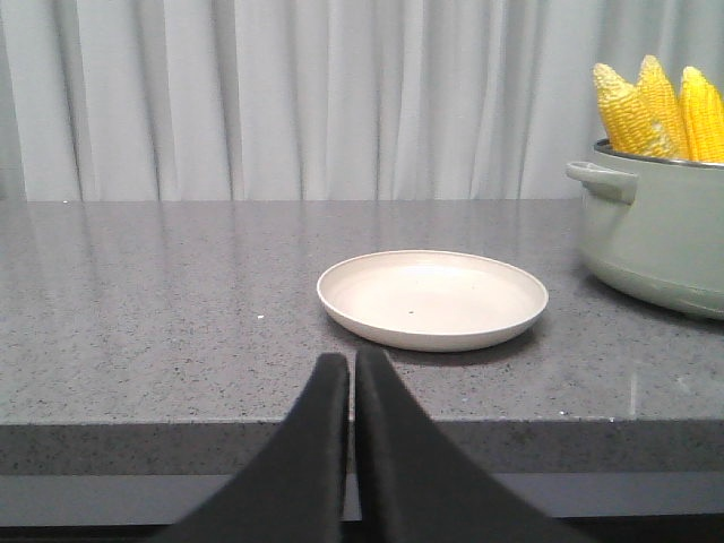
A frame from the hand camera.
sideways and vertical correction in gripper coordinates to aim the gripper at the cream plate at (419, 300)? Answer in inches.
right 2.7, down 6.2
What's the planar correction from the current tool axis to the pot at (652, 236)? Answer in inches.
right 10.0, down 3.6
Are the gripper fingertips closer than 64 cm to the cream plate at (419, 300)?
yes
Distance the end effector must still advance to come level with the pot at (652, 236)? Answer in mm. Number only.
327
